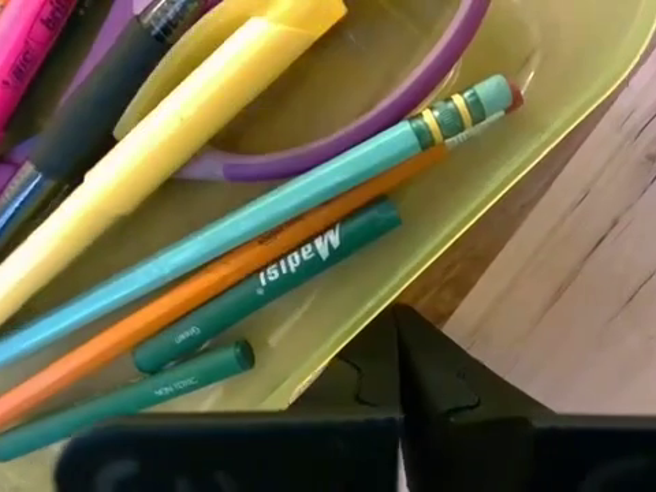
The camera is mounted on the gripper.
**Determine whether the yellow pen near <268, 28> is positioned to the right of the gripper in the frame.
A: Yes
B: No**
B

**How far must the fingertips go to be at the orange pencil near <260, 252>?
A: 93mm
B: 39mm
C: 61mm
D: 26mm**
B

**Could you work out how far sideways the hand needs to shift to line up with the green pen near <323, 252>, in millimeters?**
Left: 17mm.

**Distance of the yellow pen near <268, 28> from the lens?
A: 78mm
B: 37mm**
A

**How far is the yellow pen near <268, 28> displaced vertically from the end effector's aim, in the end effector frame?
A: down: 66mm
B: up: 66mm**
B

